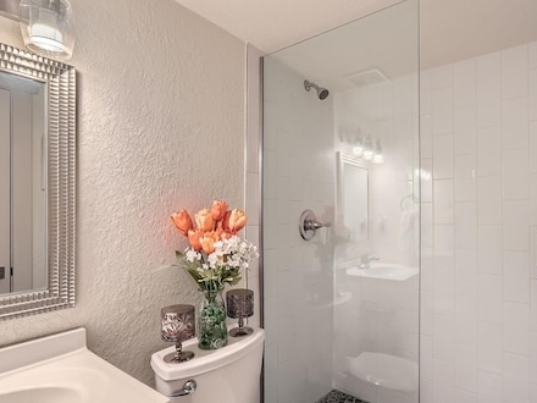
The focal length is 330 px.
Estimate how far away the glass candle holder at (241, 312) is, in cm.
136.6
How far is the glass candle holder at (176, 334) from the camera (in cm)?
114.6
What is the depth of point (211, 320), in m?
1.241
